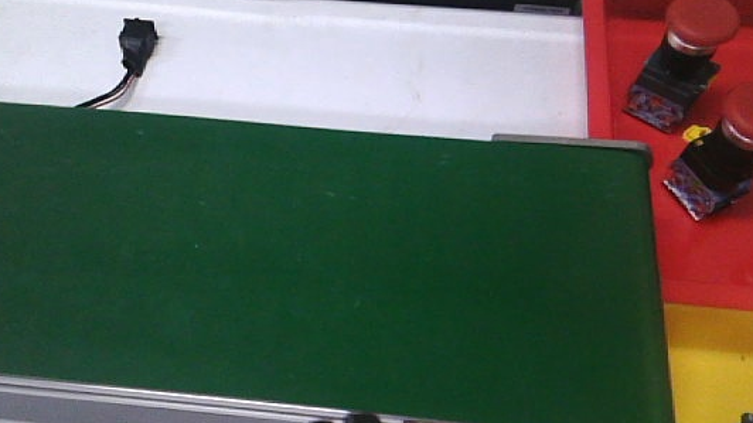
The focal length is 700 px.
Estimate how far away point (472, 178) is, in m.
0.34
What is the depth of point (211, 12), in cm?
50.5
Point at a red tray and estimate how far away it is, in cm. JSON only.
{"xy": [731, 259], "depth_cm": 39.5}
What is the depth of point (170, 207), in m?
0.34
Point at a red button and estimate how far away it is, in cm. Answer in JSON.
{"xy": [702, 19], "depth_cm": 37.9}
